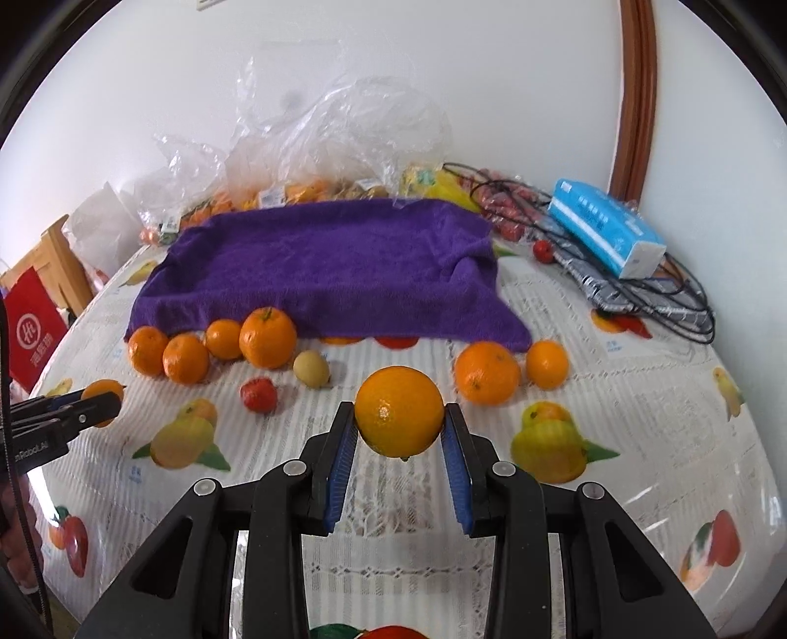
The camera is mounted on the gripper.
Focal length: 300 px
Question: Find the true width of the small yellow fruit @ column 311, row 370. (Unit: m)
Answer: 0.023 metres

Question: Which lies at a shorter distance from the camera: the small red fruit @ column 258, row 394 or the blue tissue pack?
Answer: the small red fruit

